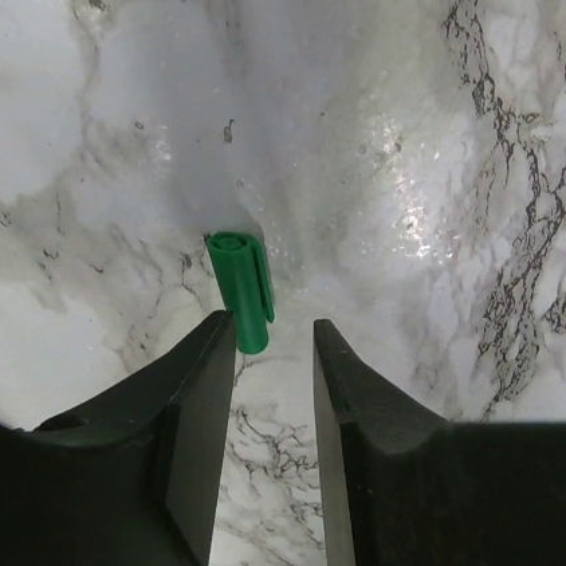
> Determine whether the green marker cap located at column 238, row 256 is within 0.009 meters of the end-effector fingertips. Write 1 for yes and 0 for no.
0
